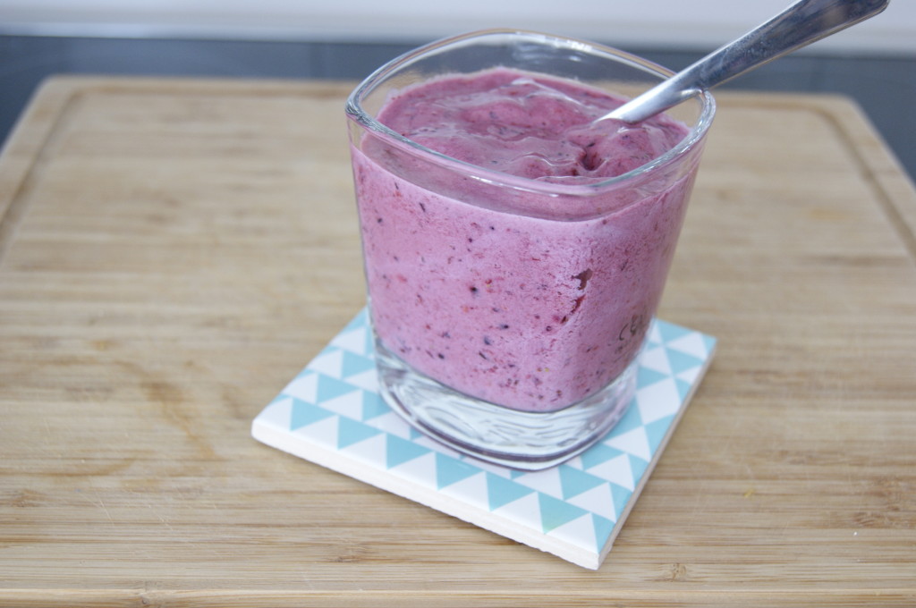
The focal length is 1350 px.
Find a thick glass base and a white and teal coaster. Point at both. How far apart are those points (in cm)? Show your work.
Thick glass base: pixel (500, 420), depth ≈ 34.4 cm
White and teal coaster: pixel (471, 485), depth ≈ 34.3 cm
Gap across the image ≈ 1.8 cm
Depth gap = 34.4 − 34.3 = 0.1 cm
Straight-line distance = √(gap across the image² + depth gap²) = √(1.8² + 0.1²) = 1.8 cm
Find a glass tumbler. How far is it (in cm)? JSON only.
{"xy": [511, 261], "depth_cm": 30.9}
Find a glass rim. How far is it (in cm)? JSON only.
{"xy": [507, 177], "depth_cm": 29.7}
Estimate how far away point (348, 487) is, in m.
0.351
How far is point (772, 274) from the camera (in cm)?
44.0
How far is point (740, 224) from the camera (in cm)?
46.6
